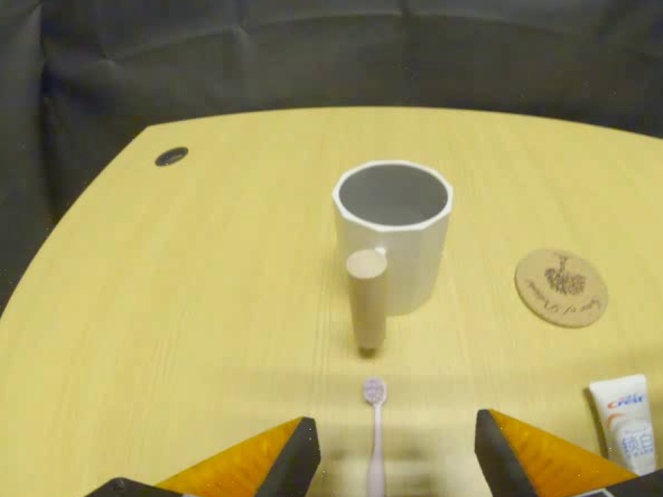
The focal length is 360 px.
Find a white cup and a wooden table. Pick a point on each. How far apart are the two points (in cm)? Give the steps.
White cup: at (393, 233), depth: about 21.3 cm
Wooden table: at (205, 294), depth: about 29.4 cm
Offset across the image: about 17.6 cm
Depth offset = 29.4 - 21.3 = 8.1 cm
Total distance = sqrt(offset across the image^2 + depth offset^2) = sqrt(17.6^2 + 8.1^2) = 19.4 cm
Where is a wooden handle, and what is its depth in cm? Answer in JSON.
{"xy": [367, 297], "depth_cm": 19.8}
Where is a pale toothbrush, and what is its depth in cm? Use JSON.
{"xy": [375, 485], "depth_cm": 18.4}
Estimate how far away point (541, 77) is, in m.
0.567
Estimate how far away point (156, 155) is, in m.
0.496
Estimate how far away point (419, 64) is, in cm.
55.7
